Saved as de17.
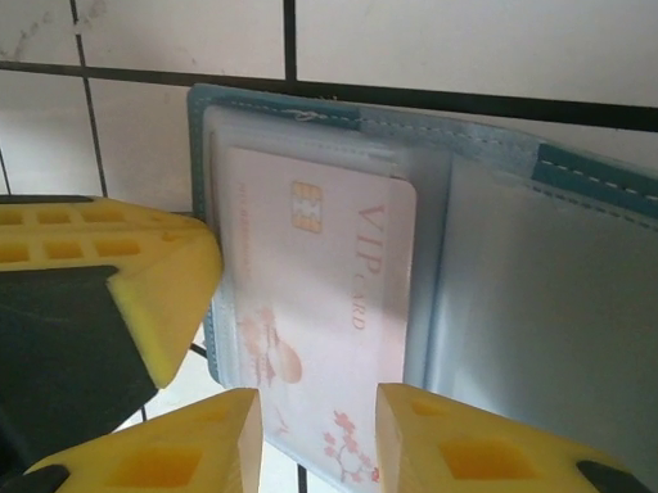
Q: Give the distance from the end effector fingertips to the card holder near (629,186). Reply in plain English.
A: Approximately 6.7 cm.
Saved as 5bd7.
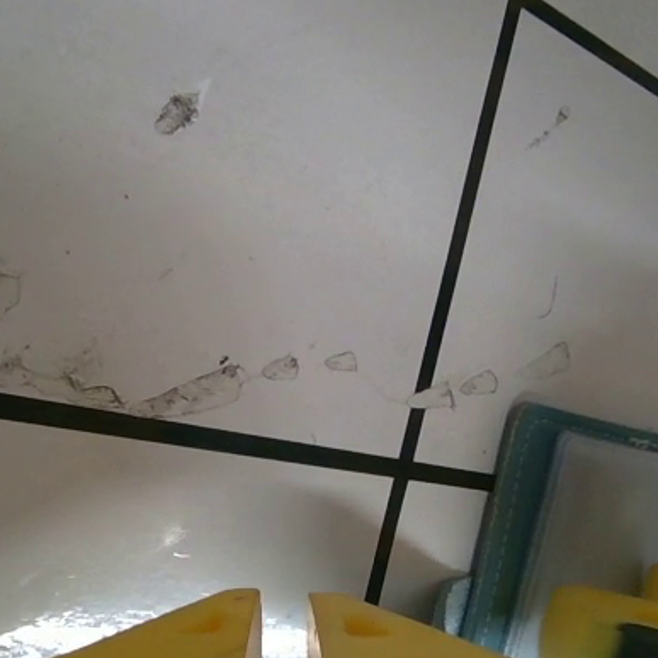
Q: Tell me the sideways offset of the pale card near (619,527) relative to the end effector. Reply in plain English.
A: 8.4 cm to the right, roughly.
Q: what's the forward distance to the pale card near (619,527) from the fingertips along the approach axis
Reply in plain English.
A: Roughly 6.4 cm ahead of the tips.
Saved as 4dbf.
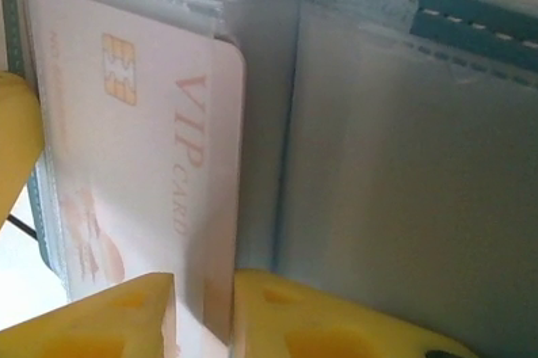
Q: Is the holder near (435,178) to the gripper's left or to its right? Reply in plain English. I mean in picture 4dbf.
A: Right for the holder near (435,178).
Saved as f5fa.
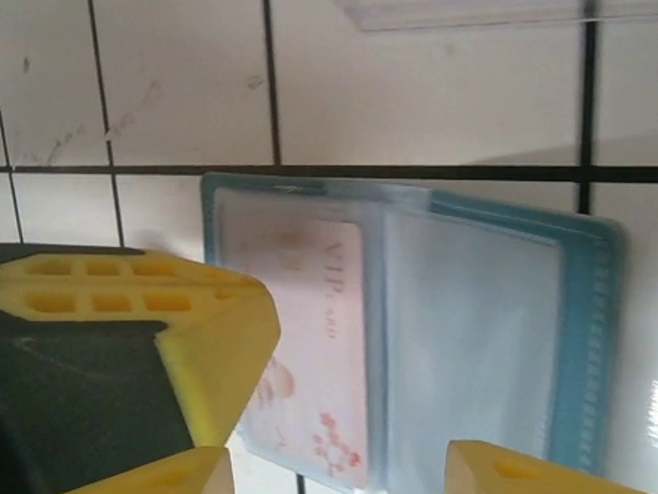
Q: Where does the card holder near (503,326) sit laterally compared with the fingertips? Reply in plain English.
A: Best guess: 4.6 cm to the right.
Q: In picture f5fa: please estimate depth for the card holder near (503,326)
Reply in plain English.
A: Roughly 15.7 cm.
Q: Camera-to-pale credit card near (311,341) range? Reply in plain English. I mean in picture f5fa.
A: Roughly 19.2 cm from the viewpoint.
